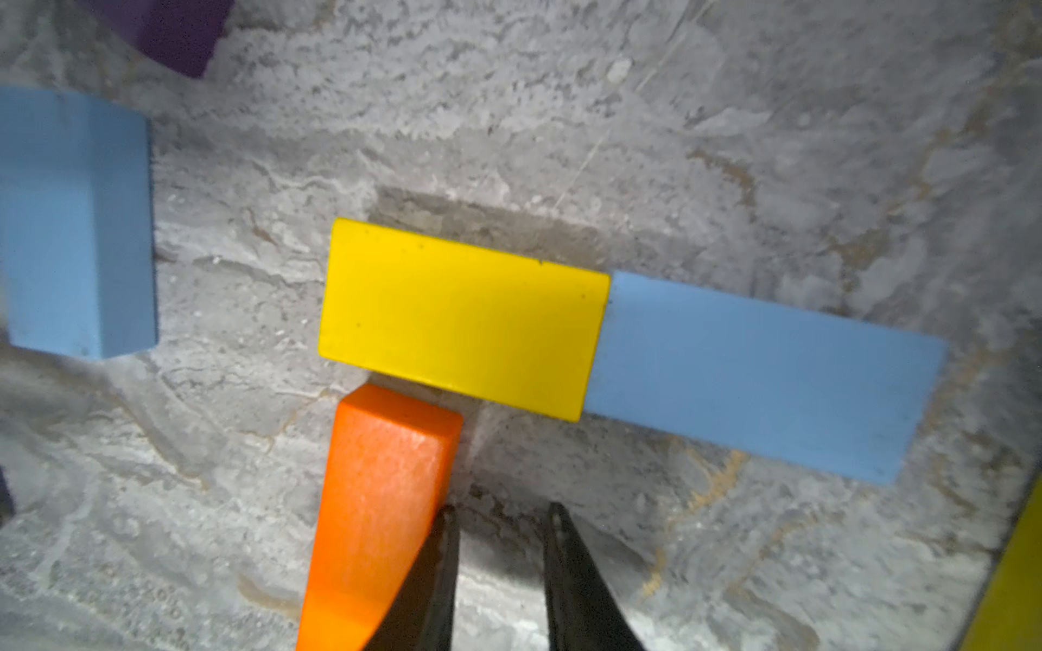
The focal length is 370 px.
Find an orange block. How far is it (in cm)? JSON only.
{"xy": [377, 506], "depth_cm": 8.5}
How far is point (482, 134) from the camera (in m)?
0.09
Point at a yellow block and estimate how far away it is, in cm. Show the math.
Position in the image: (462, 320)
Endpoints: (325, 291), (595, 349)
Span in the image = √((595 - 325)² + (349 - 291)²) = 276 px
Real span ≈ 5.7 cm
Distance = focal length × real span / span in the image = 370 × 5.7 / 276 = 7.6 cm
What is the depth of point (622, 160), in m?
0.08
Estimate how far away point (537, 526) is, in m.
0.10
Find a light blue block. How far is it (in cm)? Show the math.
Position in the image: (756, 377)
Endpoints: (598, 341), (921, 414)
Span in the image = √((921 - 598)² + (414 - 341)²) = 331 px
Real span ≈ 5.8 cm
Distance = focal length × real span / span in the image = 370 × 5.8 / 331 = 6.5 cm
